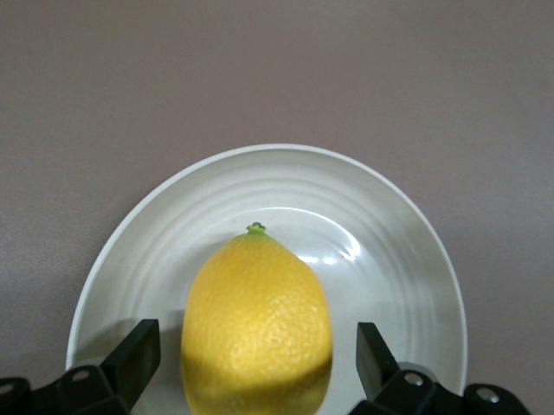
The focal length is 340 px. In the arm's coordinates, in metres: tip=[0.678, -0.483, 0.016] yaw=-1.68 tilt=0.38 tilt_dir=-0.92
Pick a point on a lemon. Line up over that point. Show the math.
Lemon: pixel (257, 328)
Where the gripper would land: (258, 337)
Gap right in the image ≈ -0.011 m
Gap up in the image ≈ 0.013 m
Image right, in the arm's axes = (cos(yaw), sin(yaw)) = (cos(-1.68), sin(-1.68)) = (-0.109, -0.994)
Image up, in the arm's axes = (-sin(yaw), cos(yaw)) = (0.994, -0.109)
Move = gap right × image right + gap up × image up = -0.011 × (-0.109, -0.994) + 0.013 × (0.994, -0.109) = (0.014, 0.010) m
New position = tip + move = (0.678, -0.483) + (0.014, 0.010) = (0.692, -0.473) m
Length of the move = √(0.014² + 0.010²) = 0.017 m
Lined up already (within 0.02 m)? 0.017 < 0.02, so yes
